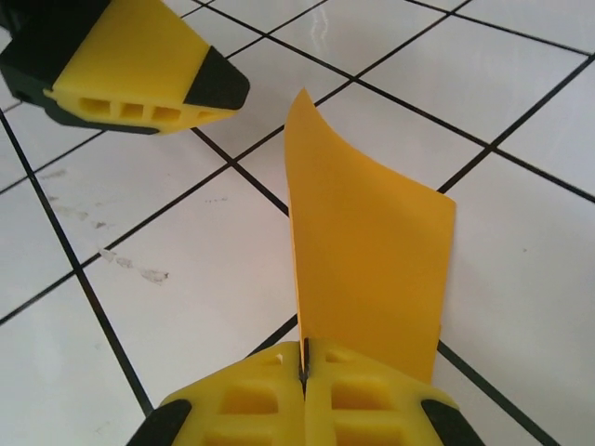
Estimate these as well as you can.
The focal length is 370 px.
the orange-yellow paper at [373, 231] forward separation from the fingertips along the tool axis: 7.0 centimeters
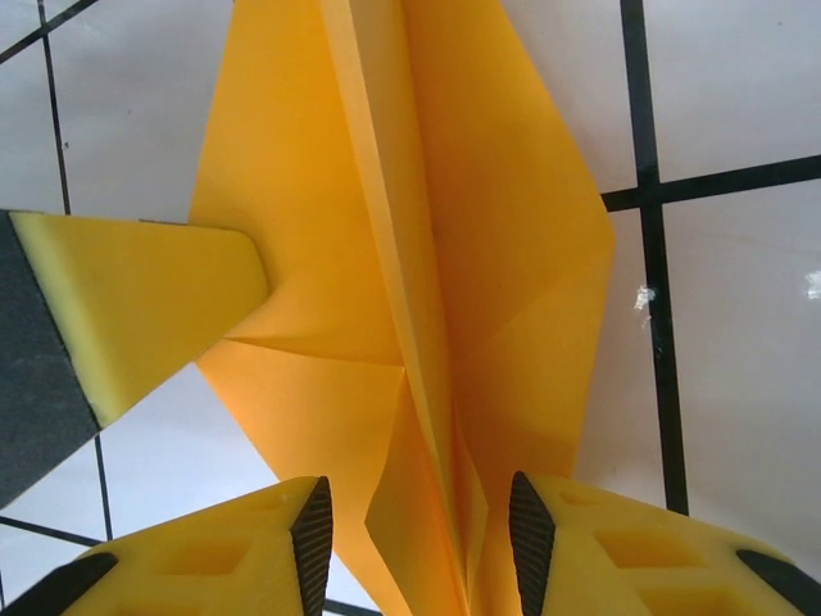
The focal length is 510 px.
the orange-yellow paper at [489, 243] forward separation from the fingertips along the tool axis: 3.4 centimeters
